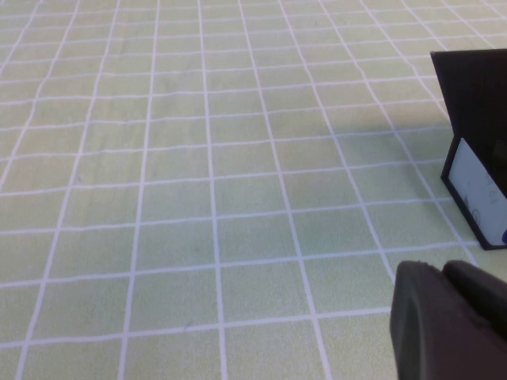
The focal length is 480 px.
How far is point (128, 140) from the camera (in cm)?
36.3
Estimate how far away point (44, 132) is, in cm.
37.3
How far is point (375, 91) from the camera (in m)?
0.409
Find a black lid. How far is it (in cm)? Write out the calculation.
Location: (472, 75)
Edge pixels: (468, 50), (473, 150)
Apparent size = √((473 − 468)² + (150 − 50)²) = 100 px
Real size ≈ 5.8 cm
Distance = focal length × real size / apparent size = 480 × 5.8 / 100 = 27.8 cm
